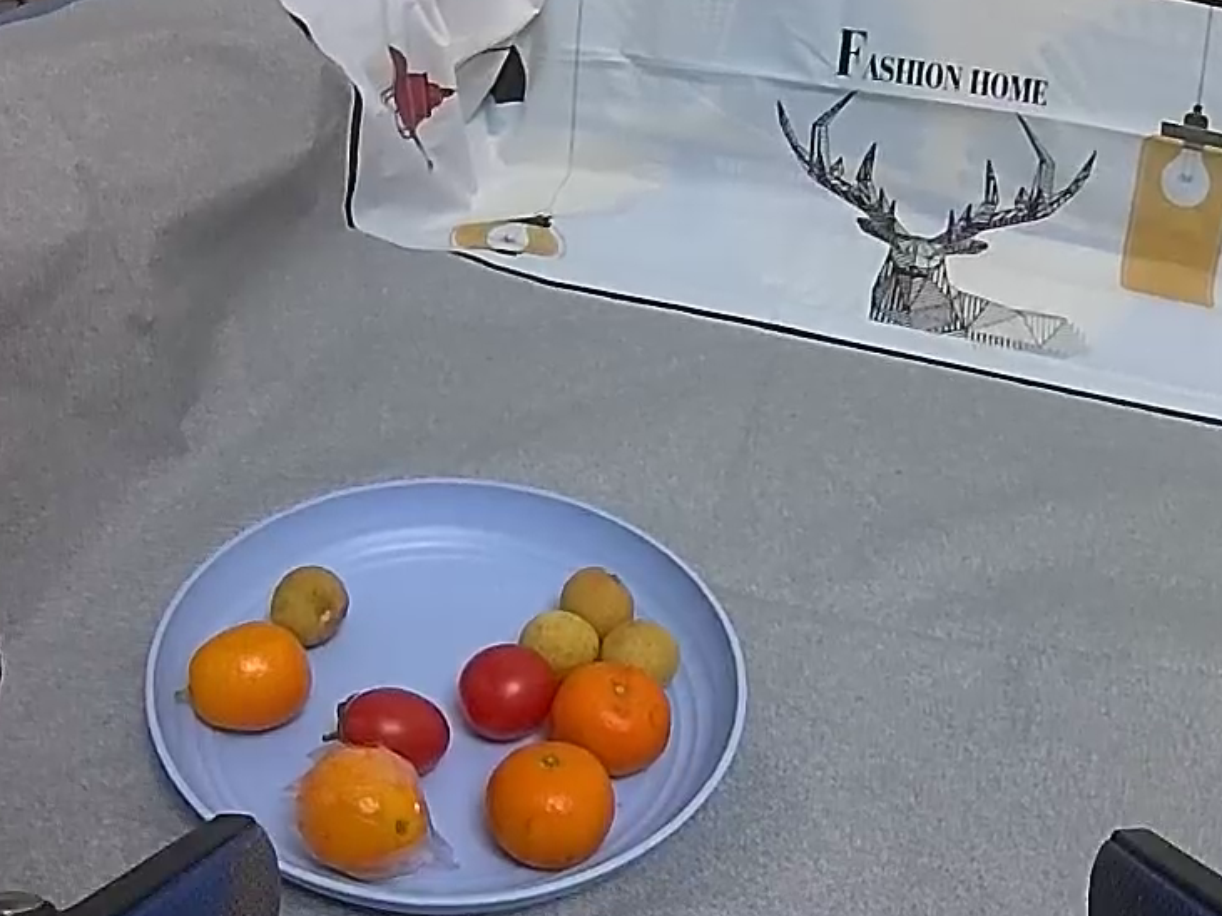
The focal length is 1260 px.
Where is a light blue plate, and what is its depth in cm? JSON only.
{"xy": [442, 567], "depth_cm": 45.4}
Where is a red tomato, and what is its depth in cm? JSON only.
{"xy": [507, 687], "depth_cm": 38.7}
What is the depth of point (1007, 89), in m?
0.678
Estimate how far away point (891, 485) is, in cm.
53.9
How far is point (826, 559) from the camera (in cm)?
49.6
